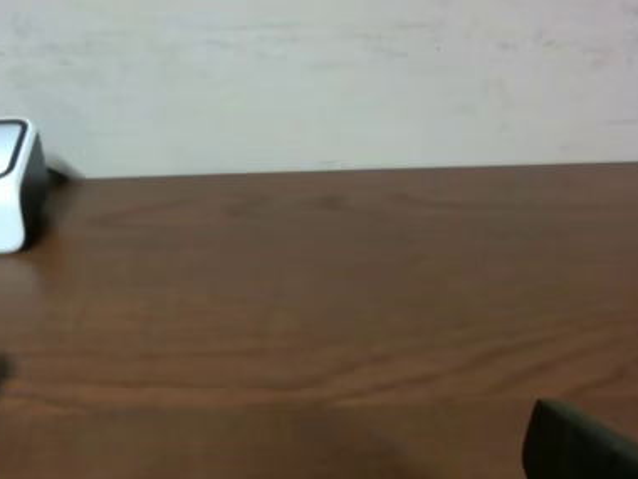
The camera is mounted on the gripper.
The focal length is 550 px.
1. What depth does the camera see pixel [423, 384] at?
~340 mm
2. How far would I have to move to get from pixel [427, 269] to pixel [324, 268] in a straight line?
~82 mm
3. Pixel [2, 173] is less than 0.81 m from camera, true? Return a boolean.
true
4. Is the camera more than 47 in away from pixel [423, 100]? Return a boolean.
false
